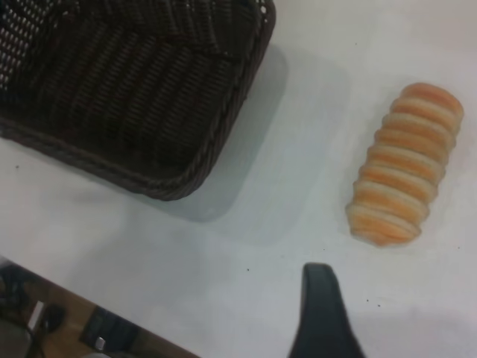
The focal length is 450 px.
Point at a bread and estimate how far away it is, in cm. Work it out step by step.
Location: (403, 171)
Edges: (373, 241), (438, 87)
Size in pixels = sqrt((438 - 373)^2 + (241 - 87)^2) = 167 px
Real size ≈ 14.6 cm
Depth = focal length * real size / size in pixels = 450 * 14.6 / 167 = 39.3 cm
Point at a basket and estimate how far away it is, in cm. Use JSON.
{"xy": [127, 89], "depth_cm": 48.5}
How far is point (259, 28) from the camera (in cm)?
37.4
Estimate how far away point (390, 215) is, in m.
0.37
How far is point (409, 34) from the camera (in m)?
0.46
